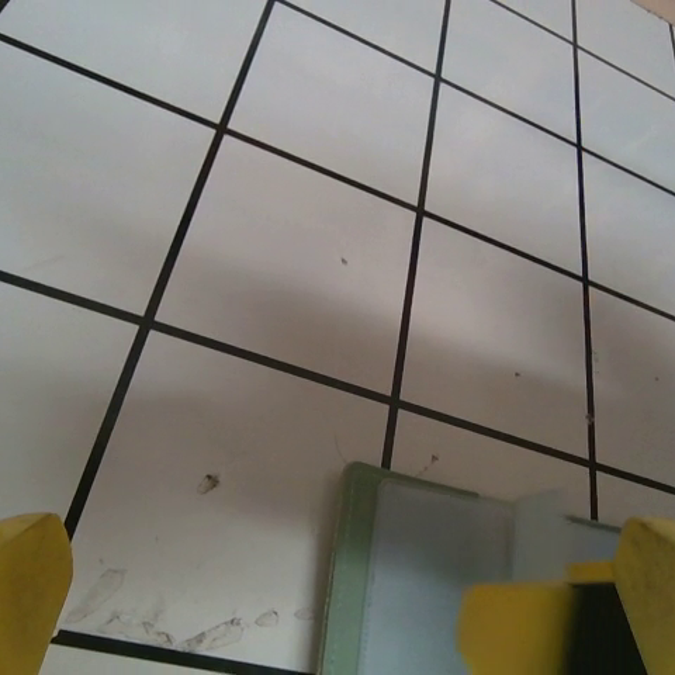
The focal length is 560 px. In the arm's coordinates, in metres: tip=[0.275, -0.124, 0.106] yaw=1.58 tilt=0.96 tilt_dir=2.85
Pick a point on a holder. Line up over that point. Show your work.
Holder: at (429, 577)
Where the gripper would land: (220, 570)
Offset right in the picture ≈ 0.076 m
Offset up in the picture ≈ -0.001 m
Picture right, in the arm's axes = (cos(yaw), sin(yaw)) = (cos(1.58), sin(1.58)) = (-0.009, 1.000)
Picture up, in the arm's axes = (-sin(yaw), cos(yaw)) = (-1.000, -0.009)
Move = offset right * picture right + offset up * picture up = 0.076 * (-0.009, 1.000) + (-0.001) * (-1.000, -0.009) = (0.000, 0.076) m
Goal = tip + move = (0.275, -0.124) + (0.000, 0.076) = (0.275, -0.048) m
Distance to move = sqrt(0.000^2 + 0.076^2) = 0.076 m
Lined up already (within 0.02 m)? 0.076 >= 0.02, so no
